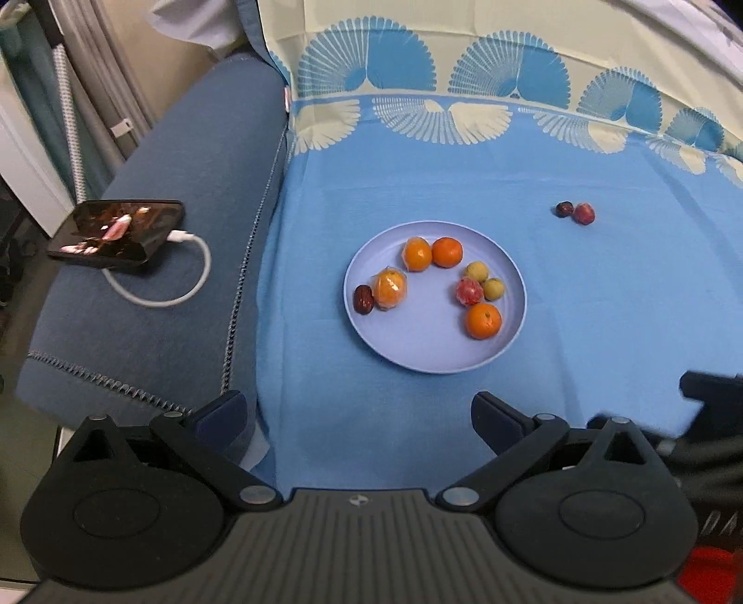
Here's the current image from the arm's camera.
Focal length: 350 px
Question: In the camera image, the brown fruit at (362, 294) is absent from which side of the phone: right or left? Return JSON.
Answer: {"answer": "left"}

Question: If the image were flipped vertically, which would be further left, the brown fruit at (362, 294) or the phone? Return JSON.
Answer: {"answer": "the phone"}

